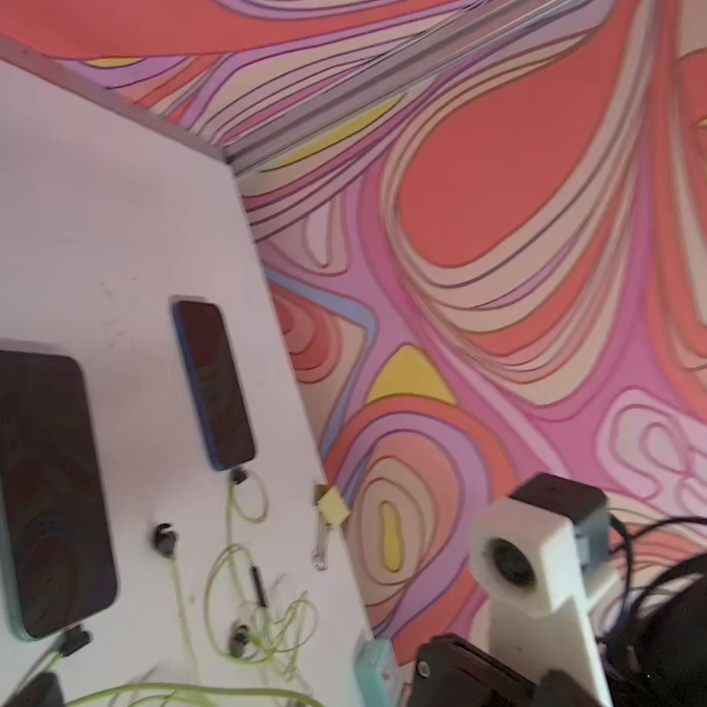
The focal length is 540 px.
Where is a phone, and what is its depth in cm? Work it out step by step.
Location: (200, 321)
Edges: (193, 300), (236, 465)
Apparent span = sqrt((236 - 193)**2 + (465 - 300)**2) = 171 px
Real span ~ 14.5 cm
Depth = focal length * real span / apparent span = 540 * 14.5 / 171 = 45.8 cm
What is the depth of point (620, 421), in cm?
61.1
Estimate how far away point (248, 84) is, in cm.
58.6
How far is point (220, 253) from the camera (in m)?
0.578
